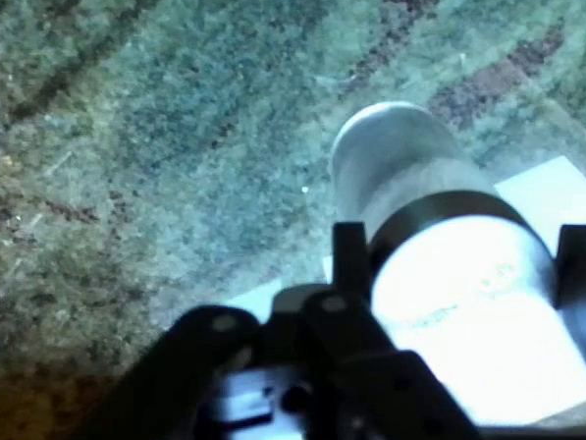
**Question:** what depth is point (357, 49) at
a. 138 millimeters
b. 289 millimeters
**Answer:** b.

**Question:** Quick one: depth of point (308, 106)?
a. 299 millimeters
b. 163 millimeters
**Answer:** a.

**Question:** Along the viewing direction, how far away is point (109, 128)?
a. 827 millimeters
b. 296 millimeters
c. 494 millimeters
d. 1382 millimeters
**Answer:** b.

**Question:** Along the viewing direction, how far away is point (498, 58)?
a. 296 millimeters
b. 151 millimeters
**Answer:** a.

